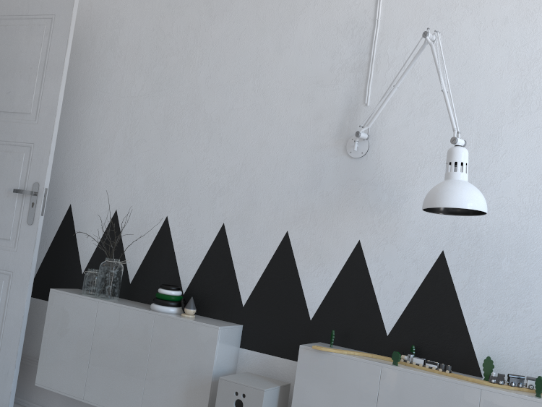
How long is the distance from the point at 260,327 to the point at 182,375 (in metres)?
0.37

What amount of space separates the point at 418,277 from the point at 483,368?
375 millimetres

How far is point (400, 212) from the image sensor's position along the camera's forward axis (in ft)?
7.86

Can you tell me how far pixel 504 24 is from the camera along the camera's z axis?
230 cm

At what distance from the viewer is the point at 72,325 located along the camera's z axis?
2.89m

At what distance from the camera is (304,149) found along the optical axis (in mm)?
2628

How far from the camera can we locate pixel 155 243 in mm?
2943

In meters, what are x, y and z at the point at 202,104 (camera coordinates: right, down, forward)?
(-0.31, -0.45, 2.91)

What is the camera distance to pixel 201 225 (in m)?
2.83

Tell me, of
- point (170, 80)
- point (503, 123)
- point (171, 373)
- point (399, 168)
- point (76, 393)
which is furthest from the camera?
point (170, 80)

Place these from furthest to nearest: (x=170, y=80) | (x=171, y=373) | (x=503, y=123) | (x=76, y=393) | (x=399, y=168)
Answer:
(x=170, y=80)
(x=76, y=393)
(x=171, y=373)
(x=399, y=168)
(x=503, y=123)

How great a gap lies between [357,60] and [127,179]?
1.24 m

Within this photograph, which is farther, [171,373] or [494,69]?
[171,373]

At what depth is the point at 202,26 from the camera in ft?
9.75

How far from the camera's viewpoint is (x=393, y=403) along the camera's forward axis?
2.14m

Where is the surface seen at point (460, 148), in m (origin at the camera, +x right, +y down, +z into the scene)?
(0.60, -0.18, 2.06)

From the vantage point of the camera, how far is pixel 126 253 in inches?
119

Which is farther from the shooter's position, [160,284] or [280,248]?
[160,284]

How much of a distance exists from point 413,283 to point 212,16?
152cm

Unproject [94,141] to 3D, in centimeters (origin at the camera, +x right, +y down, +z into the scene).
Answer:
(-89, -31, 322)

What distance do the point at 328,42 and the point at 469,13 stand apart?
0.56m

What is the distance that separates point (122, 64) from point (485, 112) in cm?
179
